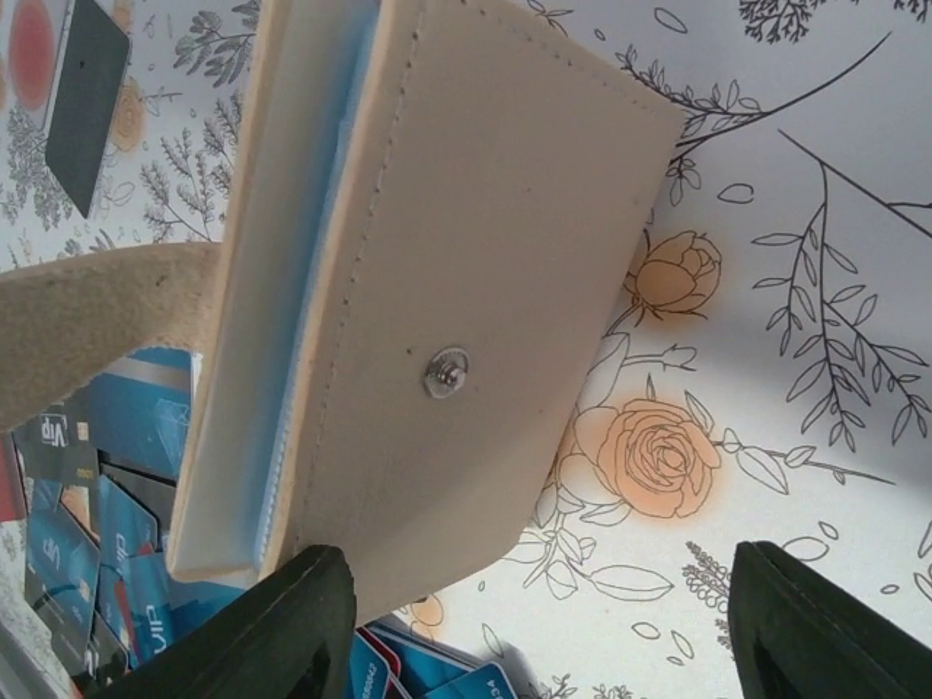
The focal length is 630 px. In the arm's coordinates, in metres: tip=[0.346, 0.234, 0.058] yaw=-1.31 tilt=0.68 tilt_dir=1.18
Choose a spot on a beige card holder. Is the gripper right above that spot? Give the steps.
Beige card holder: pixel (513, 139)
Spot straight below the gripper: (672, 500)
Error right in the picture ≈ -0.001 m
Error up in the picture ≈ 0.065 m
Picture right, in the arm's axes = (cos(yaw), sin(yaw)) = (cos(-1.31), sin(-1.31)) = (0.258, -0.966)
Picture up, in the arm's axes = (-sin(yaw), cos(yaw)) = (0.966, 0.258)
Move = error right * picture right + error up * picture up = -0.001 * (0.258, -0.966) + 0.065 * (0.966, 0.258) = (0.063, 0.018) m
Goal = tip + move = (0.346, 0.234) + (0.063, 0.018) = (0.409, 0.252) m
Distance to move = sqrt(0.063^2 + 0.018^2) = 0.066 m
Lined up (within 0.02 m)? 0.066 >= 0.02, so no
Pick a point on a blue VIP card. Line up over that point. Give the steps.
Blue VIP card: pixel (427, 669)
Spot straight below the gripper: (672, 500)
Error right in the picture ≈ -0.073 m
Error up in the picture ≈ -0.059 m
Picture right, in the arm's axes = (cos(yaw), sin(yaw)) = (cos(-1.31), sin(-1.31)) = (0.258, -0.966)
Picture up, in the arm's axes = (-sin(yaw), cos(yaw)) = (0.966, 0.258)
Move = error right * picture right + error up * picture up = -0.073 * (0.258, -0.966) + (-0.059) * (0.966, 0.258) = (-0.076, 0.055) m
Goal = tip + move = (0.346, 0.234) + (-0.076, 0.055) = (0.270, 0.289) m
Distance to move = sqrt((-0.076)^2 + 0.055^2) = 0.094 m
Lined up already (within 0.02 m)? 0.094 >= 0.02, so no
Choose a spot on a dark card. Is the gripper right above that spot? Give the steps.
Dark card: pixel (98, 42)
Spot straight below the gripper: (672, 500)
Error right in the picture ≈ -0.254 m
Error up in the picture ≈ 0.160 m
Picture right, in the arm's axes = (cos(yaw), sin(yaw)) = (cos(-1.31), sin(-1.31)) = (0.258, -0.966)
Picture up, in the arm's axes = (-sin(yaw), cos(yaw)) = (0.966, 0.258)
Move = error right * picture right + error up * picture up = -0.254 * (0.258, -0.966) + 0.160 * (0.966, 0.258) = (0.089, 0.287) m
Goal = tip + move = (0.346, 0.234) + (0.089, 0.287) = (0.435, 0.521) m
Distance to move = sqrt(0.089^2 + 0.287^2) = 0.300 m
Lined up (within 0.02 m)? 0.300 >= 0.02, so no
